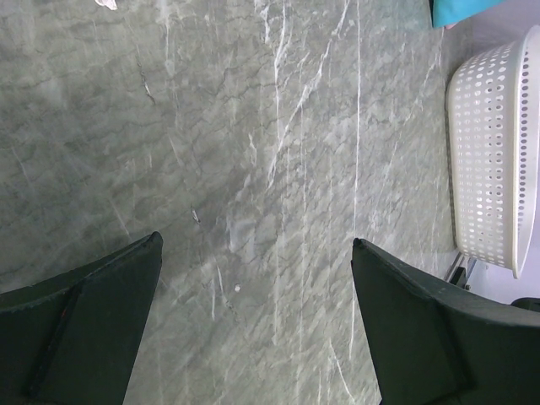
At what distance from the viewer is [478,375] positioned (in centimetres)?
6.1

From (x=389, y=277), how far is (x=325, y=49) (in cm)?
20.2

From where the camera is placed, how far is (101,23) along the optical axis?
135 millimetres

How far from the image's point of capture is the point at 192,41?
166 millimetres

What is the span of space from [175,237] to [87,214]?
0.044m

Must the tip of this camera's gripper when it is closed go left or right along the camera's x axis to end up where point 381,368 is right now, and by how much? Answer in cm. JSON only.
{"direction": "right", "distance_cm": 4.4}

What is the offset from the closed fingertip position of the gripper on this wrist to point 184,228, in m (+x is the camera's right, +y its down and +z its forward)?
(-0.038, -0.005, 0.022)

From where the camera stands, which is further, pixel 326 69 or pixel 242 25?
pixel 326 69

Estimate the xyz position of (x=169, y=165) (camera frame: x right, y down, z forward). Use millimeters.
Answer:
(-49, -19, 162)

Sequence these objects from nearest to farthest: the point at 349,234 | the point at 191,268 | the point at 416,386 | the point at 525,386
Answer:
the point at 525,386
the point at 416,386
the point at 191,268
the point at 349,234

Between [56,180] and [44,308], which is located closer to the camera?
[44,308]

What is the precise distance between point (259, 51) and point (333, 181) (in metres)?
0.117

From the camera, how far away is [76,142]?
0.432 ft

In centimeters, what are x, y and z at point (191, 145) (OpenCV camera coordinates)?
(-4.0, -3.0, 17.0)

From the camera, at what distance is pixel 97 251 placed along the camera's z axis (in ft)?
0.461

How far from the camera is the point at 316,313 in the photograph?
0.265m

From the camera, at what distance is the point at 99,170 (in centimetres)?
13.9

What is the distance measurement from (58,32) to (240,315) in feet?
0.552

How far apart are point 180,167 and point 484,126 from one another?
0.420 meters

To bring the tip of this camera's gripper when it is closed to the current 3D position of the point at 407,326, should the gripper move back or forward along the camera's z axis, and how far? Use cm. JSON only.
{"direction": "back", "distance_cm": 6.0}

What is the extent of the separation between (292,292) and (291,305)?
10 mm

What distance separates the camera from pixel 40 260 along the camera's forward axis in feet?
0.412

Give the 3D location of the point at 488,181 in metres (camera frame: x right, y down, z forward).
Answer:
(0.299, -0.031, 0.446)

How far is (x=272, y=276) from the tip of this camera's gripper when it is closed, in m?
0.080

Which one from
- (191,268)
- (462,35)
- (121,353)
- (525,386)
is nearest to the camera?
(525,386)

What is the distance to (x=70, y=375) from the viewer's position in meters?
0.082

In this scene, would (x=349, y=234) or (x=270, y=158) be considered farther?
(x=349, y=234)
